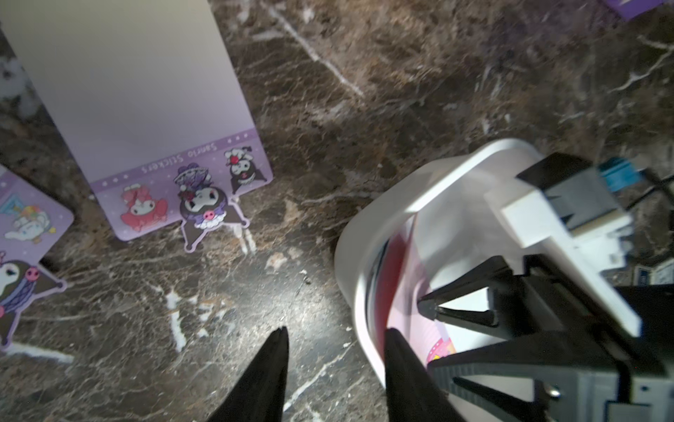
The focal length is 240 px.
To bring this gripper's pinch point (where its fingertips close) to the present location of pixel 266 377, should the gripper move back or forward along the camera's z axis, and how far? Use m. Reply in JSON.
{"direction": "back", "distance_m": 0.027}

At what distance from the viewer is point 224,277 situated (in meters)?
0.159

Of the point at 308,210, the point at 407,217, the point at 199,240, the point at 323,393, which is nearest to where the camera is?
the point at 407,217

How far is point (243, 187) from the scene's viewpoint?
0.511 feet

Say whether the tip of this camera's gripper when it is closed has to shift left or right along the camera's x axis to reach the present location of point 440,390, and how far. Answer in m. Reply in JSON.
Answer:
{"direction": "right", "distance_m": 0.030}

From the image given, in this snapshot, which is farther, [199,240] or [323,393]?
[323,393]

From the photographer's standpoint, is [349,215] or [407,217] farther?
[349,215]

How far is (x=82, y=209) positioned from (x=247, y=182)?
8.8cm

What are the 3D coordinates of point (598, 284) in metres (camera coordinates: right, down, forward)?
(0.140, 0.039, 0.123)

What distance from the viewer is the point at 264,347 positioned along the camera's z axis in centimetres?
8.2

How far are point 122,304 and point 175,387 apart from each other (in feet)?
0.209

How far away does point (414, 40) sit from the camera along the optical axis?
0.188 m

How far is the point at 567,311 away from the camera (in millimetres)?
129

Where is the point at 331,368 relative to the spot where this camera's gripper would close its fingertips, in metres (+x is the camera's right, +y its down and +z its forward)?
(0.001, 0.076, 0.101)

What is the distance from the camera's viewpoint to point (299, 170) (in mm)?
168

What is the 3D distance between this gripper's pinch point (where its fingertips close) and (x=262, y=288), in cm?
8.8

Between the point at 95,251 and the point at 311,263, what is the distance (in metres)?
0.128

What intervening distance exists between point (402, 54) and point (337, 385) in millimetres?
260

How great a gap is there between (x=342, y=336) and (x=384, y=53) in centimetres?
21.3

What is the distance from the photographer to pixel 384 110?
0.610 feet

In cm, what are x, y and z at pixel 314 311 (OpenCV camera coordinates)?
(-1.3, 7.8, 18.4)

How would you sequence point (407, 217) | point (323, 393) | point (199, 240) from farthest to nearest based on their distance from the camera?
point (323, 393)
point (199, 240)
point (407, 217)

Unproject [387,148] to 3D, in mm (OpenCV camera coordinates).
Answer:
(46, -42, 190)

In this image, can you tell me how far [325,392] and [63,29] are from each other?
0.275 metres

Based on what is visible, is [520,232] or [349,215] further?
[349,215]

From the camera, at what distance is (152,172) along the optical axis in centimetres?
13.9

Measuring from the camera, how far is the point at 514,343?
4.93 inches
